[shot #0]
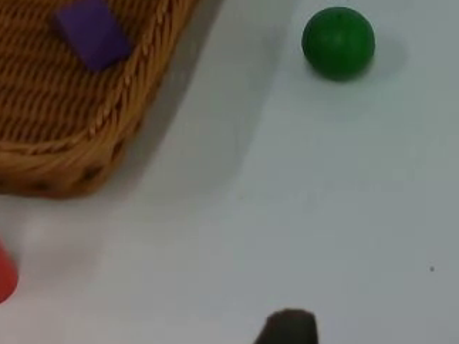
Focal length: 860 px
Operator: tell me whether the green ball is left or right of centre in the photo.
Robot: right
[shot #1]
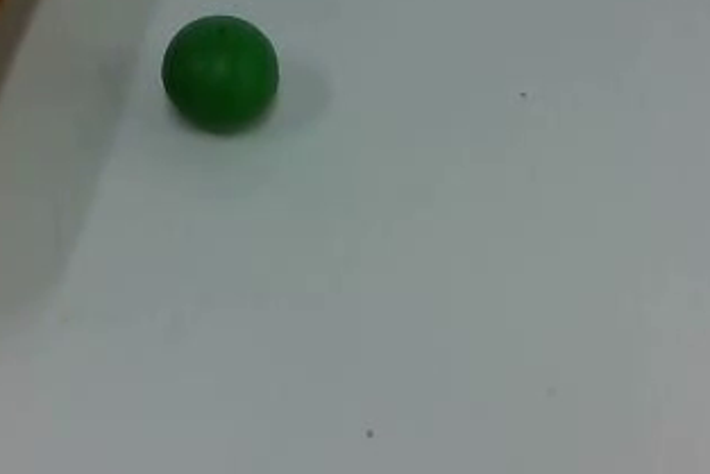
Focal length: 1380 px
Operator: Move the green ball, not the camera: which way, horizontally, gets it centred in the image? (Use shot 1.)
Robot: right
